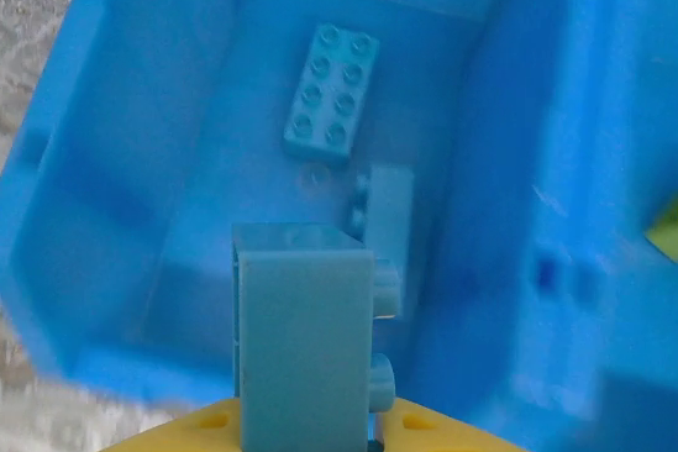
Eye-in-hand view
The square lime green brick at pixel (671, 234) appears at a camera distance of 22.4 cm.
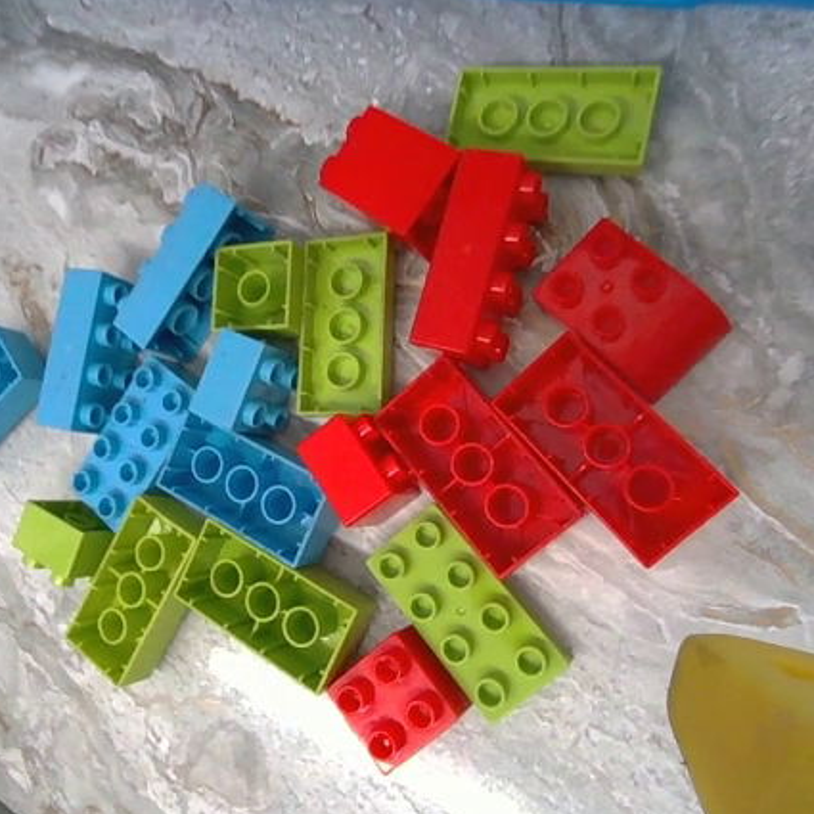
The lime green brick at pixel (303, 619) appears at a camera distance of 25.3 cm.
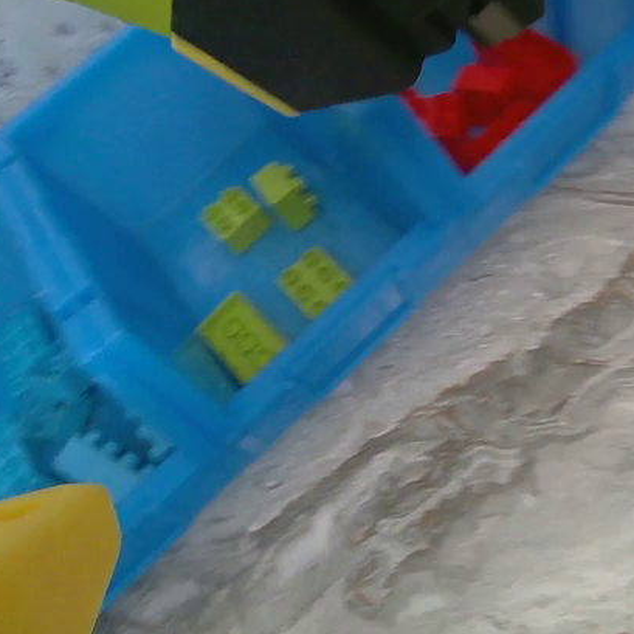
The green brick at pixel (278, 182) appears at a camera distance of 37.3 cm.
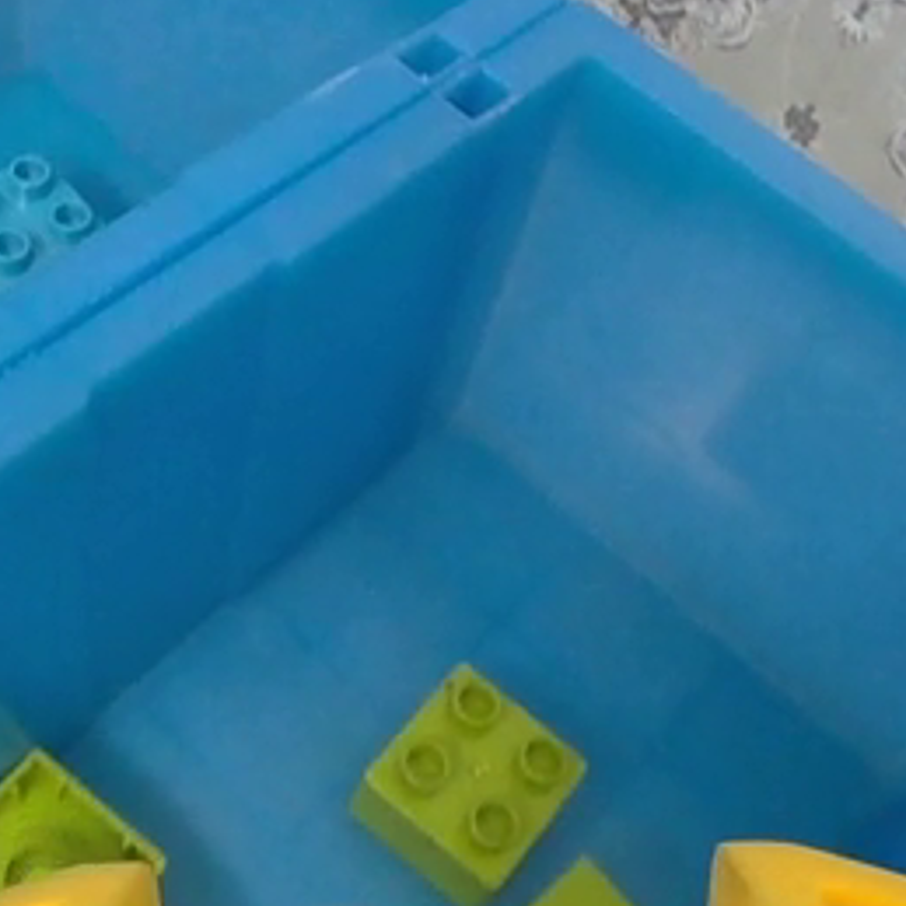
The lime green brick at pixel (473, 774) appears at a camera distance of 25.5 cm.
